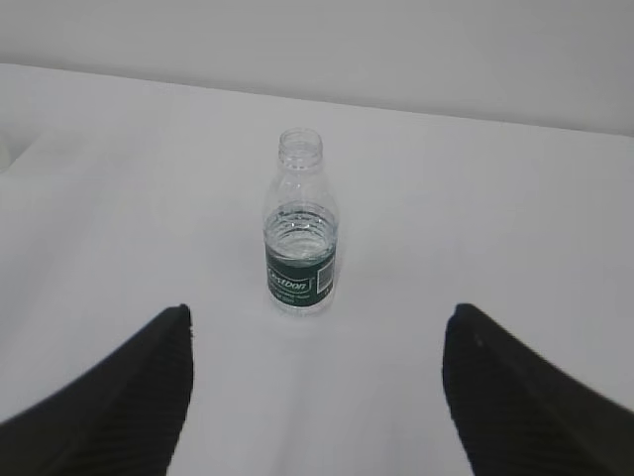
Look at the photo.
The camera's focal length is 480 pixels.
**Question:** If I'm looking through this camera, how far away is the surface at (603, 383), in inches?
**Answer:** 15.2 in

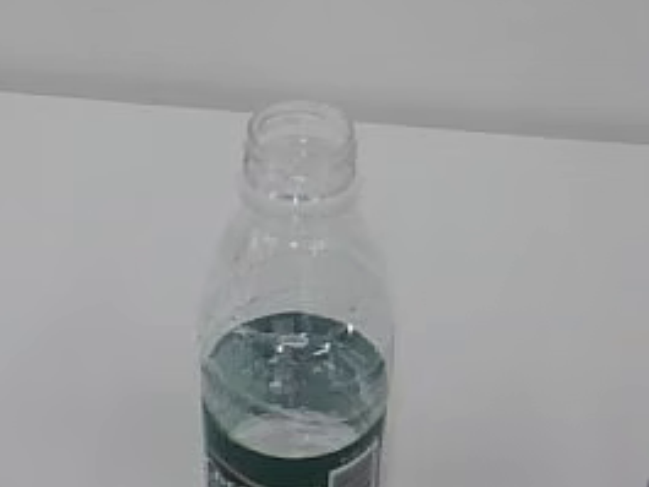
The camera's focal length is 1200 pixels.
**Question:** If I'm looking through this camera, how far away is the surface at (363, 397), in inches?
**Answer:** 13.5 in

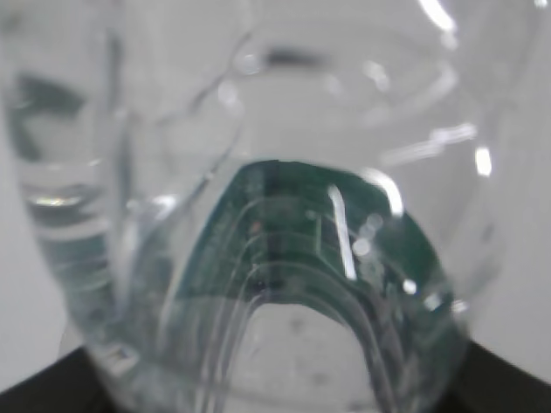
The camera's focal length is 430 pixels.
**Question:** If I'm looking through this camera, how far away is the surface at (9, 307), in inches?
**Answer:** 12.6 in

